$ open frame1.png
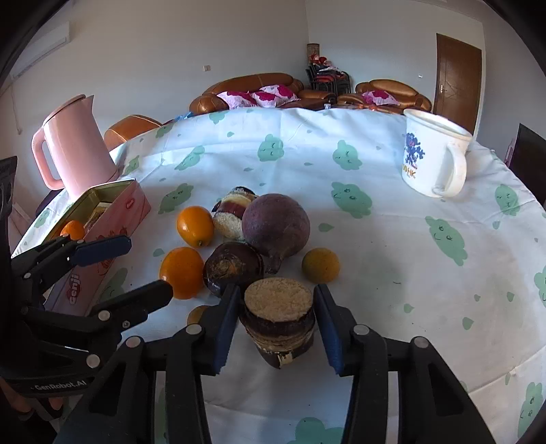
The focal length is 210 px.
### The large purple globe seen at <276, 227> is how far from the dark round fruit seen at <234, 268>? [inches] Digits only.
1.5

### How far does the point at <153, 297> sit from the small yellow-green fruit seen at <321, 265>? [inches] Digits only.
4.3

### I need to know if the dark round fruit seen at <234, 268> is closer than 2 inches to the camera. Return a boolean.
False

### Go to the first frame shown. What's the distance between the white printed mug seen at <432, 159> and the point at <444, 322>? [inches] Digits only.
7.1

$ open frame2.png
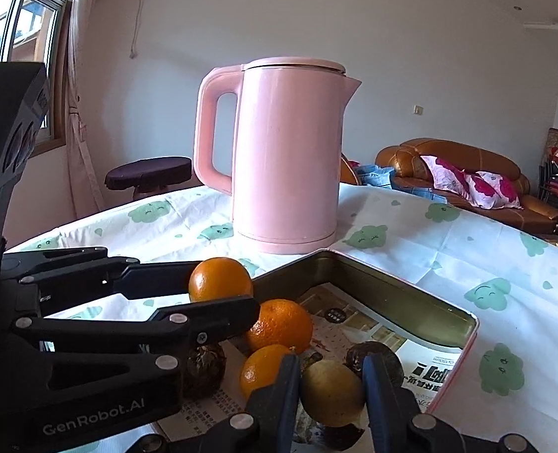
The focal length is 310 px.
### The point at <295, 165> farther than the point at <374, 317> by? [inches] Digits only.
3.7

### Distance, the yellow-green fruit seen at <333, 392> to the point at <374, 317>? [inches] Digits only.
6.4

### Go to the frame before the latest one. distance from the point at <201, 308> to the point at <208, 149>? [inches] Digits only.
12.0

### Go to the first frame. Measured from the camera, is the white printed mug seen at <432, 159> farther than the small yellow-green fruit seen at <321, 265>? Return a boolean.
True

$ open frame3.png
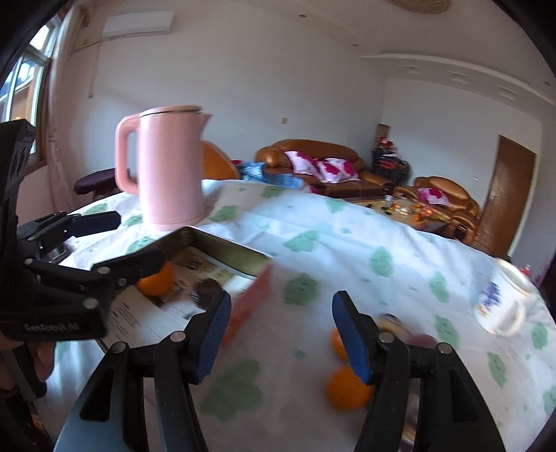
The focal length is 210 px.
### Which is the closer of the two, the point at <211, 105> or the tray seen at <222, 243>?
tray seen at <222, 243>

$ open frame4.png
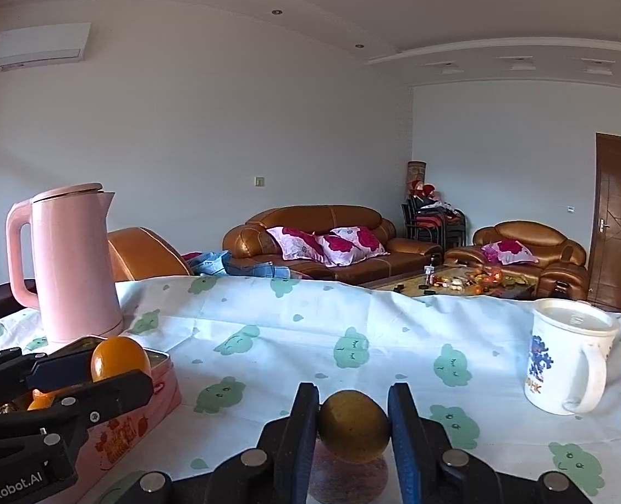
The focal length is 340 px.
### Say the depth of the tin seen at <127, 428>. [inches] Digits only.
8.4

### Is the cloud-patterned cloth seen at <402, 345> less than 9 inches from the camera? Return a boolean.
False

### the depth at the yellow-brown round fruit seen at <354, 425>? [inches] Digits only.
3.8

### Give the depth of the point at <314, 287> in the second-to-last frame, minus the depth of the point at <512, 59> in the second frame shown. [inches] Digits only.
-86.6

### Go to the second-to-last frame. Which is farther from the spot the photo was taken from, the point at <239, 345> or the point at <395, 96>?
point at <395, 96>

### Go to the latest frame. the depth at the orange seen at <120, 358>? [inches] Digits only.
5.8

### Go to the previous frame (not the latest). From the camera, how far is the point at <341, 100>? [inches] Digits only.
117.2

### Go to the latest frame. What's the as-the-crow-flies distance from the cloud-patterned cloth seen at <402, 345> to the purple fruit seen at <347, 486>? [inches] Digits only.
9.8

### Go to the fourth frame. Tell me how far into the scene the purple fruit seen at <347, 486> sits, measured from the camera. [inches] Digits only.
5.9

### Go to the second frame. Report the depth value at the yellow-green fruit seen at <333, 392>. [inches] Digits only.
3.7

